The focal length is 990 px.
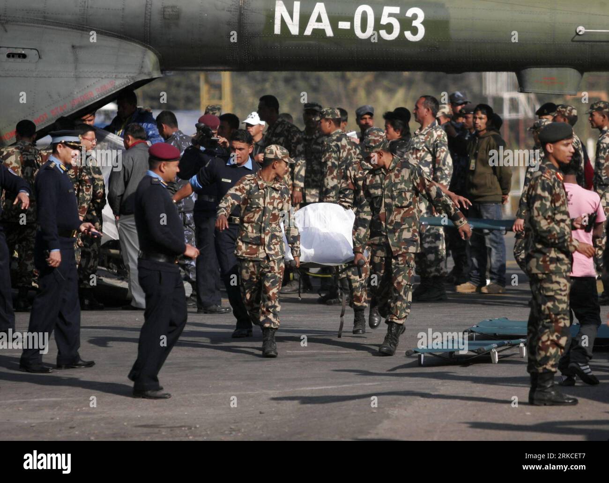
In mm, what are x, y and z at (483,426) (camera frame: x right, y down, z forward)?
(1184, 1221, 6566)

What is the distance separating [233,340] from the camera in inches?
425

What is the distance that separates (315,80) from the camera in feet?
155

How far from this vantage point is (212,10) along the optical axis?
44.3 feet

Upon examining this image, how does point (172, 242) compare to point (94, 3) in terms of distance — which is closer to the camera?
point (172, 242)

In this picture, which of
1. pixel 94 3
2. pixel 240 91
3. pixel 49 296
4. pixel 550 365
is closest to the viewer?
pixel 550 365

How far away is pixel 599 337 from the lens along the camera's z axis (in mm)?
9328

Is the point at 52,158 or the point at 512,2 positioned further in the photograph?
the point at 512,2

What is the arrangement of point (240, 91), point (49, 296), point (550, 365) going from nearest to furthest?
point (550, 365)
point (49, 296)
point (240, 91)

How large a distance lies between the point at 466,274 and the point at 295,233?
220 inches

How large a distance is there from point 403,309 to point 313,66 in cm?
539

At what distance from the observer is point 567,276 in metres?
7.12

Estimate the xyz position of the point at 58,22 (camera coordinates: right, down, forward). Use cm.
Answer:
(-333, -296, 1345)

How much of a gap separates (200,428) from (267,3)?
7.99 metres

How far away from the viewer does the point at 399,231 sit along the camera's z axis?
962cm

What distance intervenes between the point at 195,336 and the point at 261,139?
468 centimetres

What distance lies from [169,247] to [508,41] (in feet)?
24.6

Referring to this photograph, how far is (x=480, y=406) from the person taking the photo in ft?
23.2

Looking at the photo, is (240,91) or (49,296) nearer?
(49,296)

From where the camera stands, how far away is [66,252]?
9.03m

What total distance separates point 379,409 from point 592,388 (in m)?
1.85

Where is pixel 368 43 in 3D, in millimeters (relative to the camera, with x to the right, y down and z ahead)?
(879, -2701, 13562)
